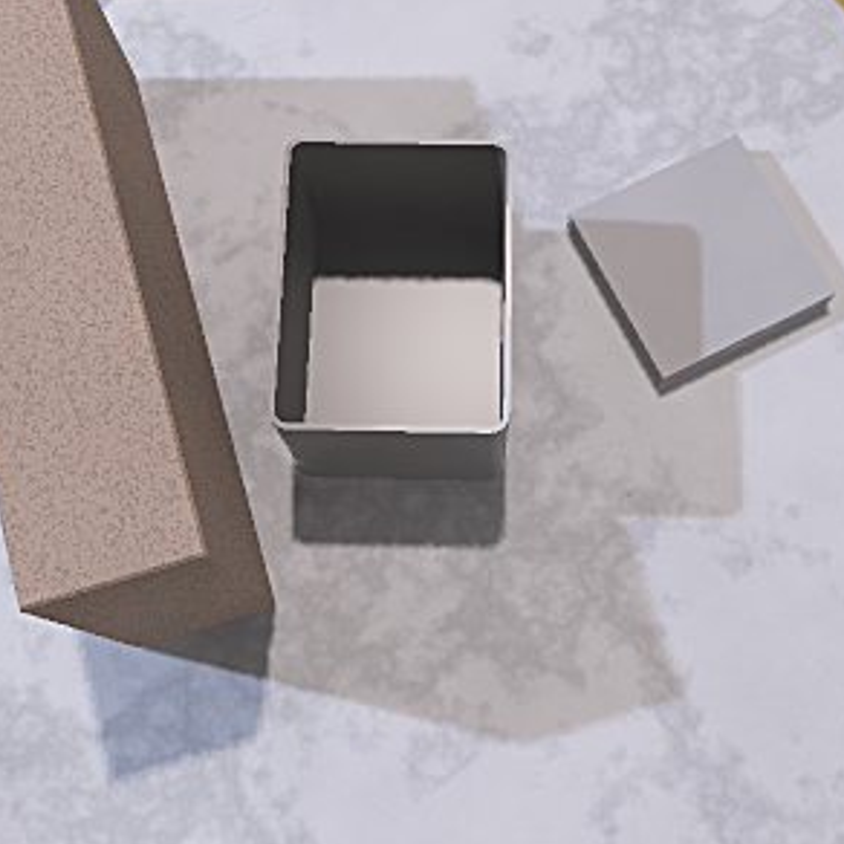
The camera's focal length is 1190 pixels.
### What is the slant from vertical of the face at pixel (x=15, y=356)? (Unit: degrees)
90

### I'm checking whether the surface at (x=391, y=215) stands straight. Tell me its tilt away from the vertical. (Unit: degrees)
2

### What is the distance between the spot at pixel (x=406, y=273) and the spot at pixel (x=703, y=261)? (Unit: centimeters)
9

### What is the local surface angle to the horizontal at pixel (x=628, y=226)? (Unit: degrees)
0

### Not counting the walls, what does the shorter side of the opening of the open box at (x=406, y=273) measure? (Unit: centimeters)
6

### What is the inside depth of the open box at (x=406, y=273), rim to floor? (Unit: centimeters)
5

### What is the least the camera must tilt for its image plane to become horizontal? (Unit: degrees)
16

